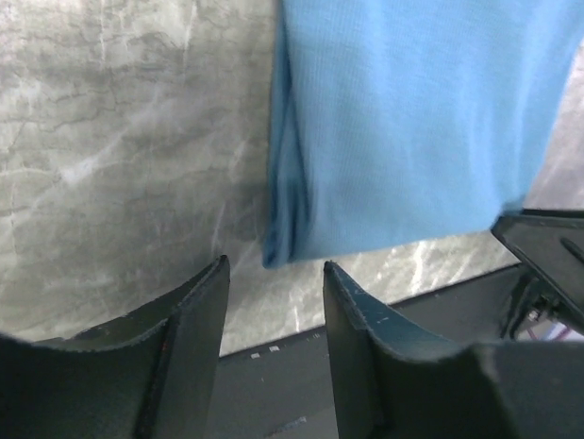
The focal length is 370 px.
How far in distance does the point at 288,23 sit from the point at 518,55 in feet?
0.413

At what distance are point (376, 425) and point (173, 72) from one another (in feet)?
0.355

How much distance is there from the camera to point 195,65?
116 mm

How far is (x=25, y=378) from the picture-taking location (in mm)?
40

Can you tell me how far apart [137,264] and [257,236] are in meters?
0.048

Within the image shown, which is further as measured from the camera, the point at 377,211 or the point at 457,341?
the point at 457,341

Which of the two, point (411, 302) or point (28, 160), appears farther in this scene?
point (411, 302)

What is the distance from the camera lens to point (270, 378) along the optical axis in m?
0.196

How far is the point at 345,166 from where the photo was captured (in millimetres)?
149

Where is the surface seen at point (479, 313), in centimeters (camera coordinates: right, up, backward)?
(15.8, -8.0, -30.8)

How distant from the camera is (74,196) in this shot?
113mm

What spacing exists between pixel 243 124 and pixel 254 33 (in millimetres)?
30

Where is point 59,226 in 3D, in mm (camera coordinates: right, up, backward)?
(-73, -2, -114)

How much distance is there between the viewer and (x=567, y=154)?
0.912ft

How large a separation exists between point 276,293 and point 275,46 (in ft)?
0.349

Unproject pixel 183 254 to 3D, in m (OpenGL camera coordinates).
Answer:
(-0.042, -0.013, -0.141)

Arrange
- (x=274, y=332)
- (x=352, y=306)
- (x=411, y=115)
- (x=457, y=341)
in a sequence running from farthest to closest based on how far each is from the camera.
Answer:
(x=457, y=341) > (x=274, y=332) > (x=411, y=115) > (x=352, y=306)

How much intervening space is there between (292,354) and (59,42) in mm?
169

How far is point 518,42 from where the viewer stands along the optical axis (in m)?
0.175

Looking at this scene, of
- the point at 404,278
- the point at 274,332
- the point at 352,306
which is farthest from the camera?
the point at 404,278

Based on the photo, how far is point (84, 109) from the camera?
105 mm

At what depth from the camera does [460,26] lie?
15.5cm

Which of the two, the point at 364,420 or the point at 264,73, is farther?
the point at 264,73
